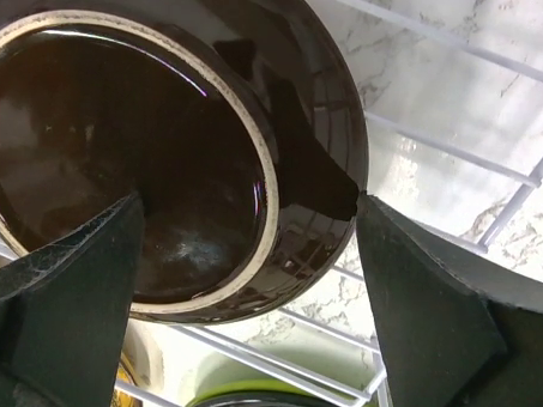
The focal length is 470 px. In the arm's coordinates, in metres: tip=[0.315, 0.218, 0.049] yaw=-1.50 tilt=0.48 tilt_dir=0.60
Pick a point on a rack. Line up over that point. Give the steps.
Rack: pixel (349, 396)
Where the gripper would land: (249, 205)
Offset right in the image ~ 0.039 m
Offset up in the image ~ -0.128 m
Image right, in the arm's axes = (cos(yaw), sin(yaw)) = (cos(-1.50), sin(-1.50)) = (0.071, -0.997)
Image up, in the arm's axes = (-sin(yaw), cos(yaw)) = (0.997, 0.071)
Move = offset right * image right + offset up * image up = 0.039 * (0.071, -0.997) + (-0.128) * (0.997, 0.071) = (-0.125, -0.048) m
Goal = tip + move = (0.315, 0.218) + (-0.125, -0.048) = (0.190, 0.170) m
Length of the move = sqrt((-0.125)**2 + (-0.048)**2) = 0.134 m
Lined up before the move (within 0.02 m)? 0.134 >= 0.02, so no
